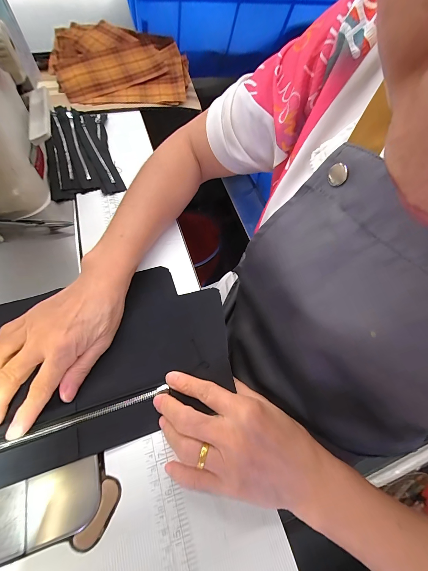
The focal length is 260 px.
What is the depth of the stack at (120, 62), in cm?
47.3
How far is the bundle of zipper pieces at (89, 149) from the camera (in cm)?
38.6
